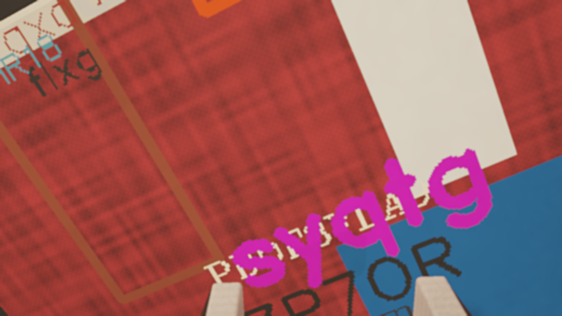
> need distance the surface at (397, 48) to the surface at (205, 64)
In cm, please.
5.1 cm
> Depth ordering question: the surface at (397, 48) in front of the surface at (81, 244) relative to the camera? True or false?
true
> Tell me the distance from the viewpoint to the surface at (205, 64). In cm, please.
12.2 cm
